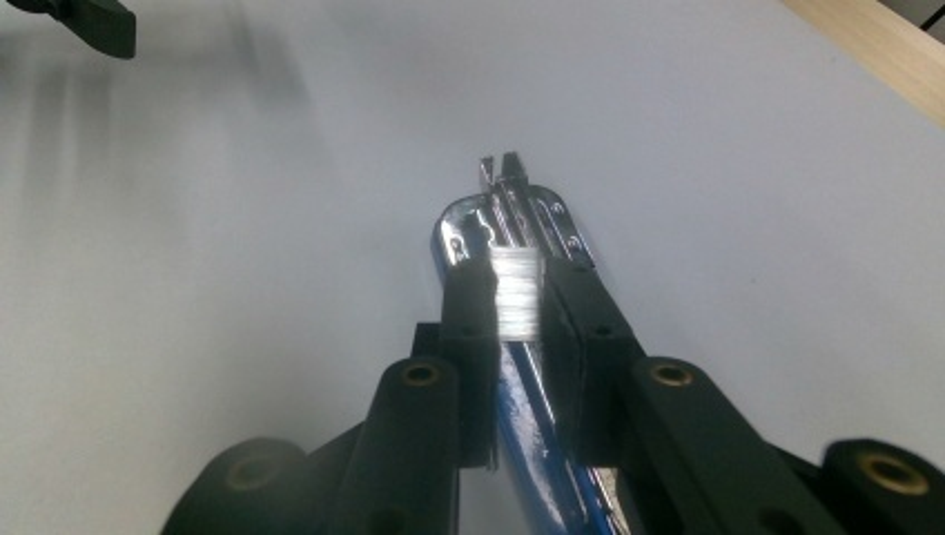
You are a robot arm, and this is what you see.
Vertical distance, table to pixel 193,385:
0 centimetres
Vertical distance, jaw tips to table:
7 centimetres
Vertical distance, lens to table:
17 centimetres
